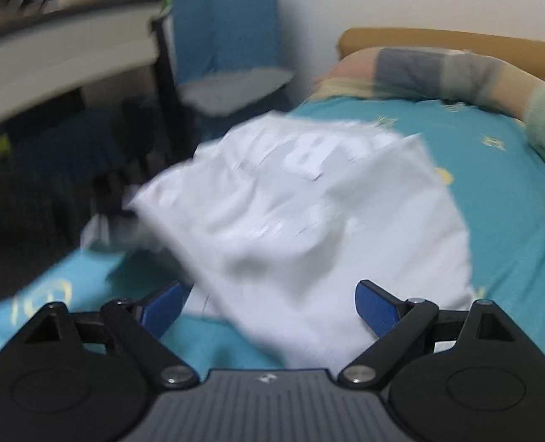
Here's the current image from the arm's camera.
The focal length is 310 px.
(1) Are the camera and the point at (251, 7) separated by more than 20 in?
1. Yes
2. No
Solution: 1
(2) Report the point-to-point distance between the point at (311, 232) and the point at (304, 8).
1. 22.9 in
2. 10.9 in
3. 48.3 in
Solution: 3
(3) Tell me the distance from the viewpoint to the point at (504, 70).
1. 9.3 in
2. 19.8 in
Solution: 2
